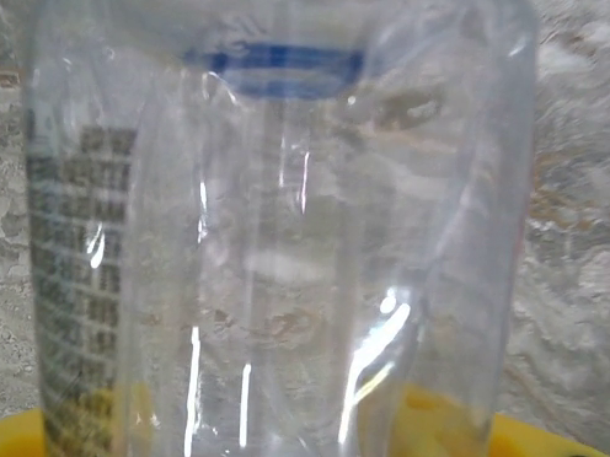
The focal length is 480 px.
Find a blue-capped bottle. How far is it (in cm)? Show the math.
Pixel: (279, 151)
Edge pixels: (31, 234), (519, 234)
Size in the image = 519 − 31 = 488 px
Real size ≈ 21.7 cm
Depth = focal length × real size ÷ size in the image = 480 × 21.7 ÷ 488 = 21.3 cm
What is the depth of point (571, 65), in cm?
22.4
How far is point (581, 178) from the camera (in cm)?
22.1
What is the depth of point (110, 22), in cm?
21.6
